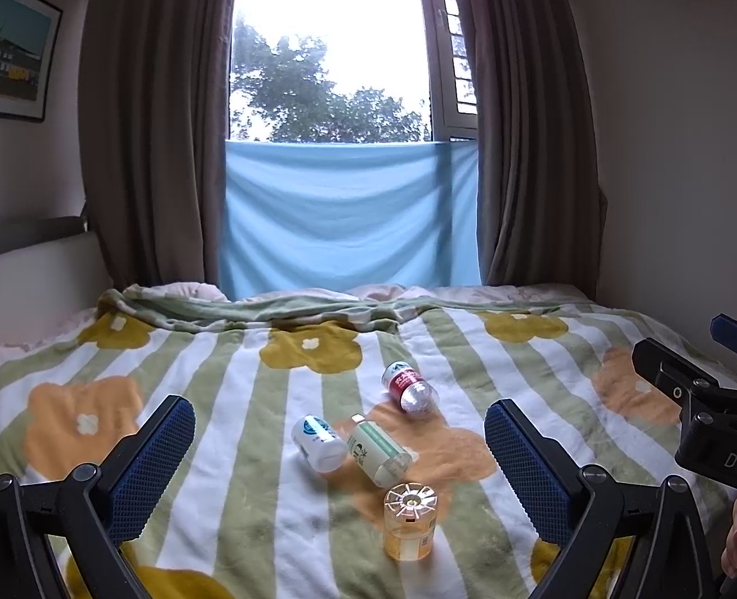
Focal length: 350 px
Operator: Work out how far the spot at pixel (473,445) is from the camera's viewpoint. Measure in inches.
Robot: 21.4 inches
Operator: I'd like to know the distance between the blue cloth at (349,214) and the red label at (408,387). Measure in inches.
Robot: 34.0 inches
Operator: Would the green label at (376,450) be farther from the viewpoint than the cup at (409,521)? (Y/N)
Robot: Y
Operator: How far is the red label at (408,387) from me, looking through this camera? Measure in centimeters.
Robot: 65.5 centimeters
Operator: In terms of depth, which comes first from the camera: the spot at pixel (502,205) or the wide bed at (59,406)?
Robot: the wide bed at (59,406)
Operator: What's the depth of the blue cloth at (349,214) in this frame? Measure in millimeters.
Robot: 1342 millimeters
